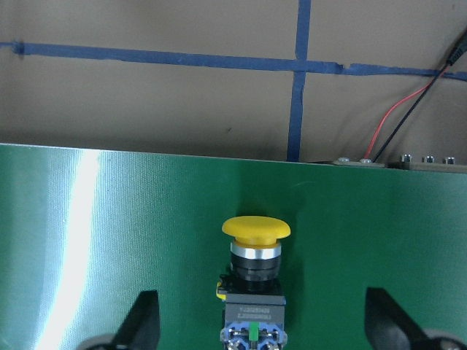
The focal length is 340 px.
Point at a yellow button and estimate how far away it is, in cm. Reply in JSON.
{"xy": [253, 231], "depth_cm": 19.4}
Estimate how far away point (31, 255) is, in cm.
21.7
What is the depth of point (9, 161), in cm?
21.6
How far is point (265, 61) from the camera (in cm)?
28.2
